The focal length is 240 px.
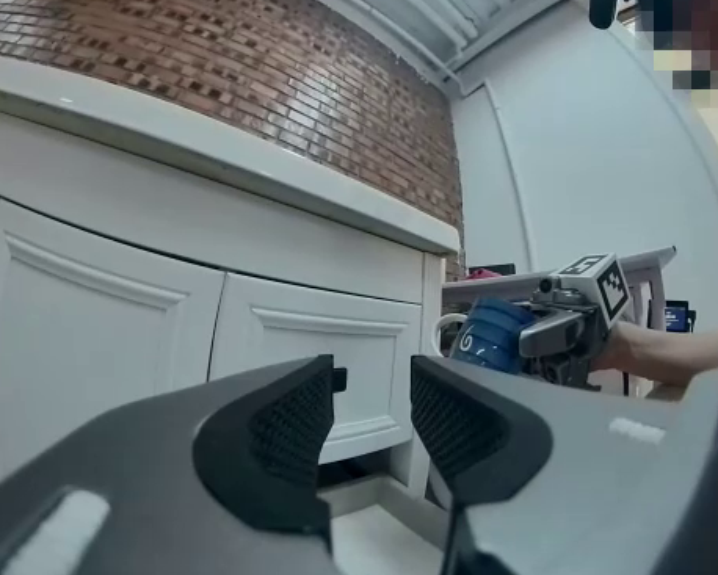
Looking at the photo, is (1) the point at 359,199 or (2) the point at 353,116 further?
(2) the point at 353,116

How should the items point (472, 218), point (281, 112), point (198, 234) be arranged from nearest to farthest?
point (198, 234)
point (281, 112)
point (472, 218)

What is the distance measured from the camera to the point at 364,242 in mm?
344

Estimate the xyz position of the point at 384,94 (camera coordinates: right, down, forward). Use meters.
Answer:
(0.160, -1.218, 1.197)

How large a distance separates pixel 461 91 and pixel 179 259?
2.67 m

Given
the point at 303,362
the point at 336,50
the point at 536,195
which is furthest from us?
the point at 536,195

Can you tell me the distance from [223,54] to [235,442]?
1281mm

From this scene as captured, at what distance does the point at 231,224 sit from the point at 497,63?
9.140 ft

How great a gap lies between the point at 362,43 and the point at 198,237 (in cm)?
189.0

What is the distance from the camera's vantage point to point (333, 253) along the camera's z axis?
31.4 cm

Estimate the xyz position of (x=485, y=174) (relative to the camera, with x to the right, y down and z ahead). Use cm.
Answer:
(97.4, -84.5, 154.0)

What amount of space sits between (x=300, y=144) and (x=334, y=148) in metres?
0.18

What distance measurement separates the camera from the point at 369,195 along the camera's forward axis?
312 millimetres

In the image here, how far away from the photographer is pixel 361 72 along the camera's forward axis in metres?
1.09

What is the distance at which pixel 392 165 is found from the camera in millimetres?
1174

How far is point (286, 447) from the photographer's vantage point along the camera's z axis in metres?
0.07

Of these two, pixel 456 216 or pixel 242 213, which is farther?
pixel 456 216

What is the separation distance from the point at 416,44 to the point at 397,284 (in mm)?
2543

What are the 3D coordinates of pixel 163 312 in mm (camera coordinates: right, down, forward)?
(-188, 30, 195)

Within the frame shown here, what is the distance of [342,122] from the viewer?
0.97m

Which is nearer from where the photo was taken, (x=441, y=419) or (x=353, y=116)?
(x=441, y=419)

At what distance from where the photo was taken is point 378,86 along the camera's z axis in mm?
1173

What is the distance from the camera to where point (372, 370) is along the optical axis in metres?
0.33
